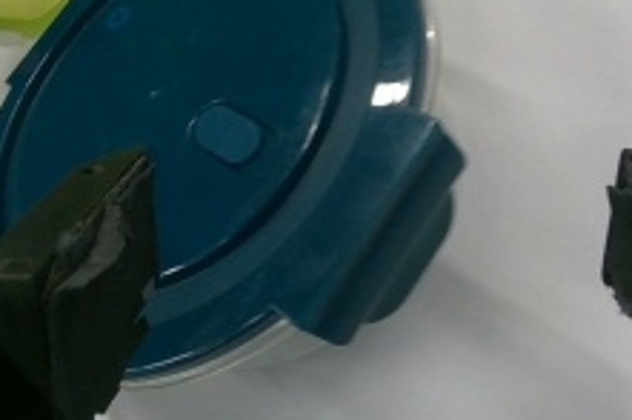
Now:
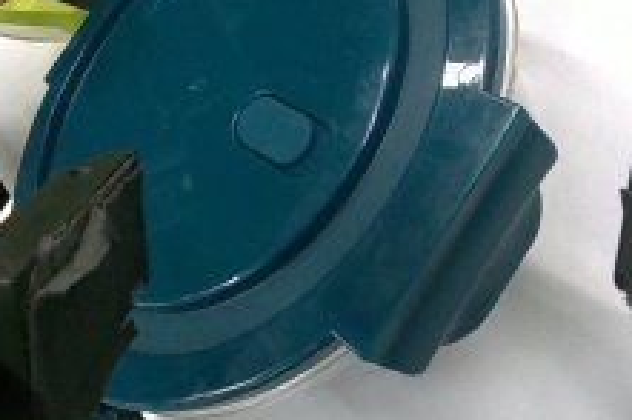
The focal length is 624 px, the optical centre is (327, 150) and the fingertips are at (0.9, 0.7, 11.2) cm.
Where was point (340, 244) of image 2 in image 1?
[282, 233]
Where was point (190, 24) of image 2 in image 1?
[151, 37]
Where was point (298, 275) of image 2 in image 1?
[244, 259]
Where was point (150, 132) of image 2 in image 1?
[112, 134]
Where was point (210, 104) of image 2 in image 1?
[168, 109]
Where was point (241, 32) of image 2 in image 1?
[199, 47]
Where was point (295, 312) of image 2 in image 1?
[241, 290]
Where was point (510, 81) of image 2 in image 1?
[430, 99]
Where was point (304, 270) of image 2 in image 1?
[250, 254]
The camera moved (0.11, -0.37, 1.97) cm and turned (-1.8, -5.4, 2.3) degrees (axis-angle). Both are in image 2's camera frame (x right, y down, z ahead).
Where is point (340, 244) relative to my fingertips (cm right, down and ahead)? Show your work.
Match in image 1: (282, 233)
Lens distortion: small
Corrected for the turn = (282, 233) rotated by (1.8, 5.4, -2.3) degrees = (344, 214)
Parallax in y = 214 − 244 = -30 px
Pixels from centre = 214 − 150 = 64 px
Depth = (focal length × move down − pixels from centre × move ahead) / parallax = (624 × (-0.37) − 64 × 1.97) / (-30) = (-230.88 − 126.08) / (-30) = -356.96 / (-30) = 11.9 cm
Right of the camera = (x − centre x) × depth / focal length = (340 − 327) × 11.9 / 624 = 0.2 cm
Down from the camera = (y − centre y) × depth / focal length = (244 − 150) × 11.9 / 624 = 1.8 cm
Offset = (right, down, depth) − fingertips = (0.2, 1.8, 11.9) − (0.9, 0.7, 11.2) = (-0.7, 1.1, 0.7) cm
Between the fingers? maybe
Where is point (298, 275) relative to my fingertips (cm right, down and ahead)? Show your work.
Match in image 1: (244, 259)
Lens distortion: small
Corrected for the turn = (244, 259) rotated by (1.8, 5.4, -2.3) degrees = (308, 240)
Parallax in y = 240 − 275 = -35 px
Pixels from centre = 240 − 150 = 90 px
Depth = (focal length × move down − pixels from centre × move ahead) / parallax = (624 × (-0.37) − 90 × 1.97) / (-35) = (-230.88 − 177.3) / (-35) = -408.18 / (-35) = 11.7 cm
Right of the camera = (x − centre x) × depth / focal length = (298 − 327) × 11.7 / 624 = -0.5 cm
Down from the camera = (y − centre y) × depth / focal length = (275 − 150) × 11.7 / 624 = 2.3 cm
Offset = (right, down, depth) − fingertips = (-0.5, 2.3, 11.7) − (0.9, 0.7, 11.2) = (-1.4, 1.6, 0.5) cm
Between the fingers? maybe
